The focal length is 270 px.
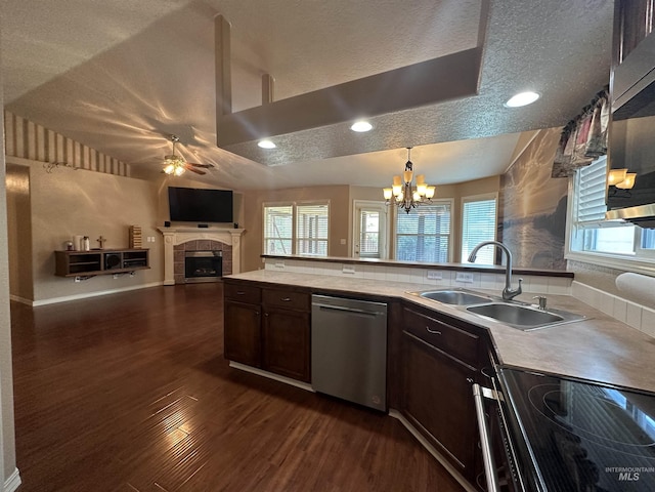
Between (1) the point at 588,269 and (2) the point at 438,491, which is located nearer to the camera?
(2) the point at 438,491

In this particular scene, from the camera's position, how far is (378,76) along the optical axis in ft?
5.34

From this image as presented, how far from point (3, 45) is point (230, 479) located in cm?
442

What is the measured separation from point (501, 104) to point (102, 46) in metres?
3.53

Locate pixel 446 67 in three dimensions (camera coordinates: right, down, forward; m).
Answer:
(0.64, -0.96, 1.46)

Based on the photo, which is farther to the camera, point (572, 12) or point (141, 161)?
point (141, 161)

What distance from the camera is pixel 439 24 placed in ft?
5.77

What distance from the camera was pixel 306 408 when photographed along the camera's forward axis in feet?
6.80

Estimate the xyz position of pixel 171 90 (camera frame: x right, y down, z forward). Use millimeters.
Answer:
(-1822, -1810, 3170)

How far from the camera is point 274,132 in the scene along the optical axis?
2018 mm

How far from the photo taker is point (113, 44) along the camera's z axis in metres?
2.58

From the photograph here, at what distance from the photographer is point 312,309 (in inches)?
85.4

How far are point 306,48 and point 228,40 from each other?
2.00 feet

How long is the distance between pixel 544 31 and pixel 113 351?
424cm

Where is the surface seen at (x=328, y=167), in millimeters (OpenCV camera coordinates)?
(10, -1475, 5117)

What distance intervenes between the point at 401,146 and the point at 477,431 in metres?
1.95

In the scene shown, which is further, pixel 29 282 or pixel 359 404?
pixel 29 282

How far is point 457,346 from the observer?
143 centimetres

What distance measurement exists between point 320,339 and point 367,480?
90cm

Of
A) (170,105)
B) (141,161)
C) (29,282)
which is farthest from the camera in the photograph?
(141,161)

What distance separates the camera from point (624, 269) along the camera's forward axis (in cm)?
138

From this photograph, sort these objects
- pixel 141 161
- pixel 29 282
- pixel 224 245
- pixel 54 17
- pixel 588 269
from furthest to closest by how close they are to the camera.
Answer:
1. pixel 224 245
2. pixel 141 161
3. pixel 29 282
4. pixel 54 17
5. pixel 588 269

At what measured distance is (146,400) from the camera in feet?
7.03
